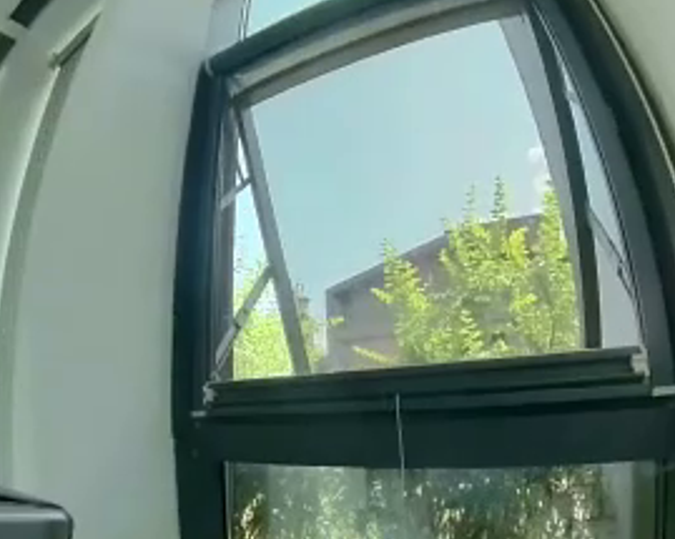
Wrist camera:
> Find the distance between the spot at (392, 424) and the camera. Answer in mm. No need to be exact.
roughly 471 mm
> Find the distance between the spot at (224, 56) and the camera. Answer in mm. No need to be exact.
roughly 842 mm
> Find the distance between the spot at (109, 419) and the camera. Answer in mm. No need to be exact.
roughly 468 mm
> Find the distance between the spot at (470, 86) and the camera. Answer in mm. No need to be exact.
roughly 729 mm
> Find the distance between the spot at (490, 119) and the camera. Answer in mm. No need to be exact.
roughly 697 mm
